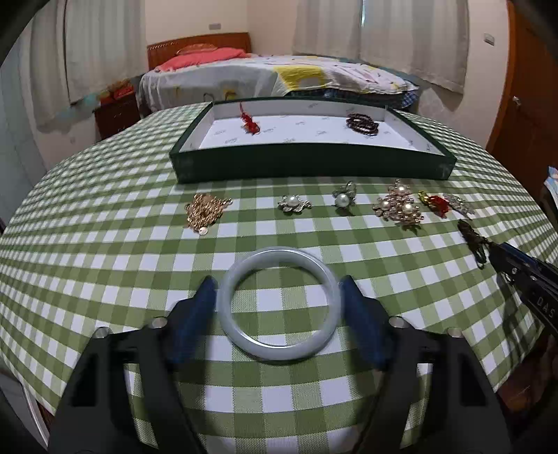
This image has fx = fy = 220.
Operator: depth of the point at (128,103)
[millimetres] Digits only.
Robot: 1418
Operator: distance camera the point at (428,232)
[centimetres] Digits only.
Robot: 15.7
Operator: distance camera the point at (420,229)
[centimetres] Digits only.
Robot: 15.9
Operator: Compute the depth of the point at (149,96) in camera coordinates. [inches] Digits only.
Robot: 56.7
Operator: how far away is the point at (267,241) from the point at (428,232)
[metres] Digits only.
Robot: 0.141
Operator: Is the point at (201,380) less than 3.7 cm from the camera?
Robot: no
